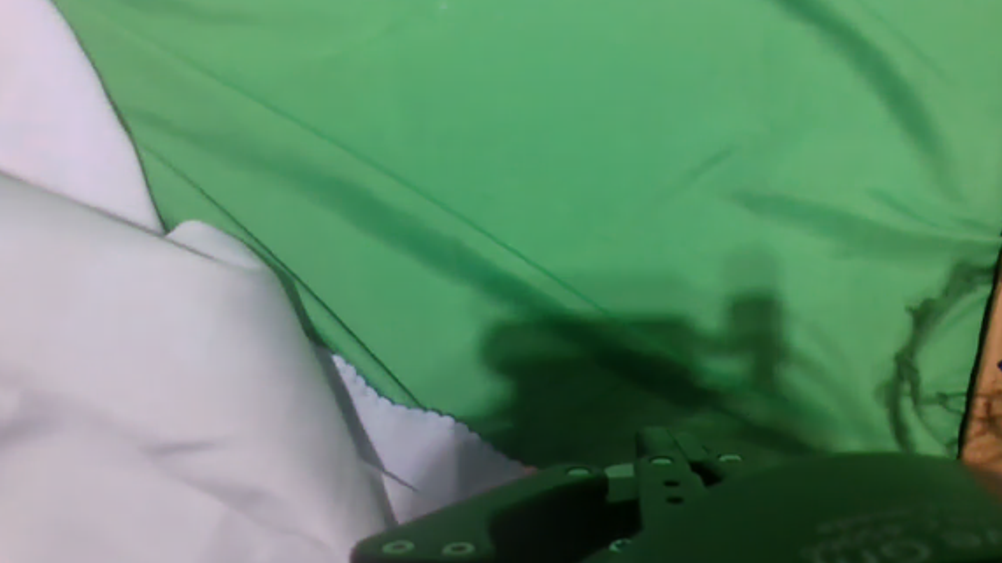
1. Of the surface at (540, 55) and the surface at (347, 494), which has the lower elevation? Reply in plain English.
The one that's lower is the surface at (540, 55).
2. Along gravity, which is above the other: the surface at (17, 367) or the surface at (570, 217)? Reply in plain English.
Of the surface at (17, 367) and the surface at (570, 217), the surface at (17, 367) is higher.
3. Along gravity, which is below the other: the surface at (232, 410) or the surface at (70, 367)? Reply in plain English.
Of the surface at (232, 410) and the surface at (70, 367), the surface at (232, 410) is lower.
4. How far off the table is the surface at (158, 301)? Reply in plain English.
The surface at (158, 301) is 8.4 centimetres above the table.
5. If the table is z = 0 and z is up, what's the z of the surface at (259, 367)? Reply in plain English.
Measured up from the table, the surface at (259, 367) is at 6.5 centimetres.
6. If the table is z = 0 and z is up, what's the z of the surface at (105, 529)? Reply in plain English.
Measured up from the table, the surface at (105, 529) is at 3.8 centimetres.
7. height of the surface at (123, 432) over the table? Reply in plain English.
The surface at (123, 432) is 10.2 centimetres above the table.
